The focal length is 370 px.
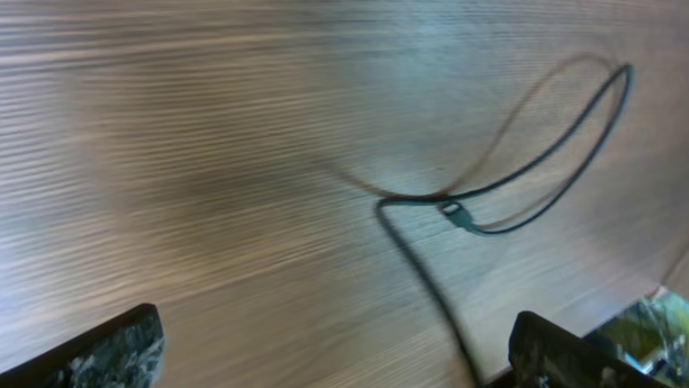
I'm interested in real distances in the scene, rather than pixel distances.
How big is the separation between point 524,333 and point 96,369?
0.312 feet

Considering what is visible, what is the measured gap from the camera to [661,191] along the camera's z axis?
43.4 cm

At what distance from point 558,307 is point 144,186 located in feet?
1.667

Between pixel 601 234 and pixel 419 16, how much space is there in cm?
38.0

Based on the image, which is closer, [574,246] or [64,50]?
[64,50]

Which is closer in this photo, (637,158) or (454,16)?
(454,16)

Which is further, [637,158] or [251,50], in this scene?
[637,158]

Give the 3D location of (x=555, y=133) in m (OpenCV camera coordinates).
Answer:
(0.146, -0.042, 0.252)

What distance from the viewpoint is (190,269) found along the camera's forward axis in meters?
0.161

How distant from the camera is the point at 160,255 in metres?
0.151

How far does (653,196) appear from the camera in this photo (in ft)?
1.402

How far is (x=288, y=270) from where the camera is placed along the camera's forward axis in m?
0.192

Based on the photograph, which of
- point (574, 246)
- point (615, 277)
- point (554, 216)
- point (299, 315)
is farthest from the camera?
point (615, 277)

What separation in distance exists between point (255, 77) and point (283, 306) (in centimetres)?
12.8

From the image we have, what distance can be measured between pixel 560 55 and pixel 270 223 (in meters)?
0.191

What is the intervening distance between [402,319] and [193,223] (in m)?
0.188

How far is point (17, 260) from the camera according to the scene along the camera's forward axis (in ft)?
0.408

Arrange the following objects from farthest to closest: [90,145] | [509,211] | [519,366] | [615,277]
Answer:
1. [615,277]
2. [509,211]
3. [90,145]
4. [519,366]

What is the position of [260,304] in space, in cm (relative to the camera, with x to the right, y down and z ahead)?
(-4.5, 5.9, 19.4)

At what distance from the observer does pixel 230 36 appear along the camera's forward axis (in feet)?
0.401

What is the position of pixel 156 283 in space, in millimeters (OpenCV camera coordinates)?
(-82, 39, 157)

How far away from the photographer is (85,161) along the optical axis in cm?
12.0

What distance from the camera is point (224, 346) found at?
0.647ft
